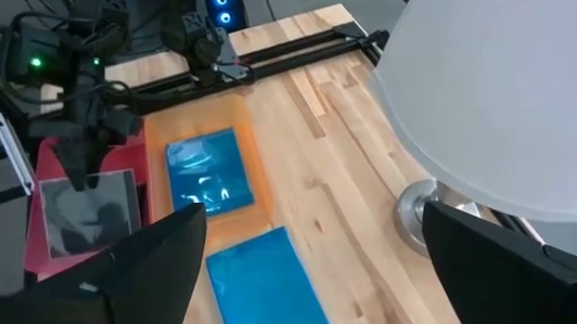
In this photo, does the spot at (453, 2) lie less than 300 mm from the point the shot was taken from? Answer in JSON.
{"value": true}
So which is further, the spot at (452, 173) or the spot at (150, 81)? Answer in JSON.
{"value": "spot at (150, 81)"}
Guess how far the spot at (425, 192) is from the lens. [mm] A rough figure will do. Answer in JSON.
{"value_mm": 564}
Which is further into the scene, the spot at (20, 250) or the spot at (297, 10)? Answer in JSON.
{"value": "spot at (297, 10)"}
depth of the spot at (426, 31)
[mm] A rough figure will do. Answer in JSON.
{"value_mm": 277}
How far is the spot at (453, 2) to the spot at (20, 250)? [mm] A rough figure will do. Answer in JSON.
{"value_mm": 1821}
